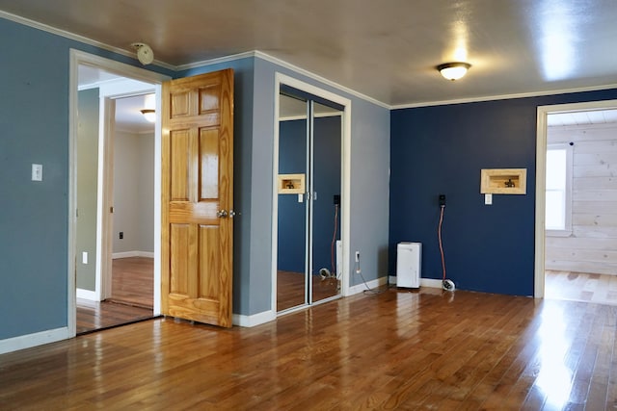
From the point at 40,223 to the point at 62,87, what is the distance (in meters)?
0.99

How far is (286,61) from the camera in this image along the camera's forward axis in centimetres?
427

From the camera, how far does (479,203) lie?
584 cm

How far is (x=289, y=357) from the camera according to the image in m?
3.25

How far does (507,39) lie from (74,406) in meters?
3.65

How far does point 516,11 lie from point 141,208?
7643mm

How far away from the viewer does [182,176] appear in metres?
4.21

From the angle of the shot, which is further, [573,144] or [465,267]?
[573,144]

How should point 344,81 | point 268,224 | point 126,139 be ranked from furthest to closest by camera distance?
1. point 126,139
2. point 344,81
3. point 268,224

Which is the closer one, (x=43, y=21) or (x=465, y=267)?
(x=43, y=21)

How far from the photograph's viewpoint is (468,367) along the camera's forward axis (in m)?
3.11

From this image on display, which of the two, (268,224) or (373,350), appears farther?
(268,224)

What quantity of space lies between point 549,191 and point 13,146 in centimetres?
752

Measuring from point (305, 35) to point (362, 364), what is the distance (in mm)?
2339

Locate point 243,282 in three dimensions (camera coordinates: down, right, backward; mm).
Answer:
(634, -535, -4051)

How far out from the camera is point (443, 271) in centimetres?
603

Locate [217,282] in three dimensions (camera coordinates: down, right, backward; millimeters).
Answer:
(621, -734, -3971)

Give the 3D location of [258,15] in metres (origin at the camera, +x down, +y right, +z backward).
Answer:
(-1.25, -0.33, -3.24)

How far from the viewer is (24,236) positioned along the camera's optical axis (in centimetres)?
333

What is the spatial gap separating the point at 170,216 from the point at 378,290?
8.90 ft

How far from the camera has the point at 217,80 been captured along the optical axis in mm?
3973

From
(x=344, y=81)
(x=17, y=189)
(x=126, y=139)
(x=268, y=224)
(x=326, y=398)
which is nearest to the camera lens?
(x=326, y=398)

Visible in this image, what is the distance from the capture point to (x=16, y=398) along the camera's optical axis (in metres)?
2.54
